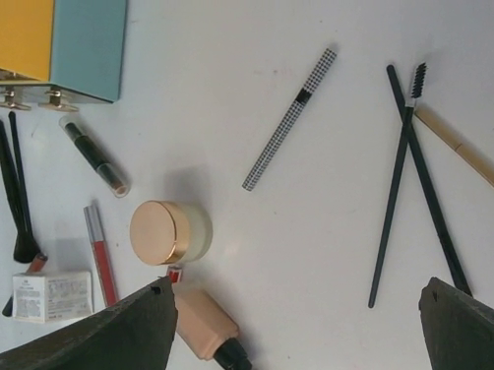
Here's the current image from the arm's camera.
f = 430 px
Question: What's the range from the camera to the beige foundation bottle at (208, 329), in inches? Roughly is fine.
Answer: 14 in.

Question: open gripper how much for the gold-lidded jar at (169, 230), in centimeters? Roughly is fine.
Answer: 7 cm.

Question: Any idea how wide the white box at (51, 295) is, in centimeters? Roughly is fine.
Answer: 5 cm.

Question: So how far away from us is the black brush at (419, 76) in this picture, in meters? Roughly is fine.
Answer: 0.28 m.

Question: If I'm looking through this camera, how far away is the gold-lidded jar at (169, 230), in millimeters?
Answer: 348 mm.

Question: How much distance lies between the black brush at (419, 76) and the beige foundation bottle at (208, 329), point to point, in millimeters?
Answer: 251 mm.

